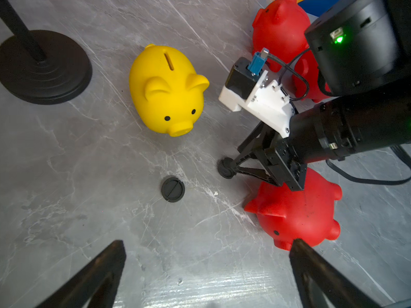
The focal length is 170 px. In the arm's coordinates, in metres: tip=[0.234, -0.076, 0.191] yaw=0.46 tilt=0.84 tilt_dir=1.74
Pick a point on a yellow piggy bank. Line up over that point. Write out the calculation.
Yellow piggy bank: at (167, 90)
Going straight down, the gripper lands at: (172, 227)
Gap right in the picture ≈ -0.026 m
Gap up in the picture ≈ 0.145 m
Picture right, in the arm's axes = (cos(yaw), sin(yaw)) = (cos(0.46), sin(0.46)) = (0.896, 0.444)
Picture up, in the arm's axes = (-sin(yaw), cos(yaw)) = (-0.444, 0.896)
Move = gap right × picture right + gap up × picture up = -0.026 × (0.896, 0.444) + 0.145 × (-0.444, 0.896) = (-0.088, 0.118) m
Goal = tip + move = (0.234, -0.076) + (-0.088, 0.118) = (0.146, 0.042) m
Length of the move = √((-0.088)² + 0.118²) = 0.147 m
Lined up before the move (within 0.02 m)? 0.147 ≥ 0.02, so no
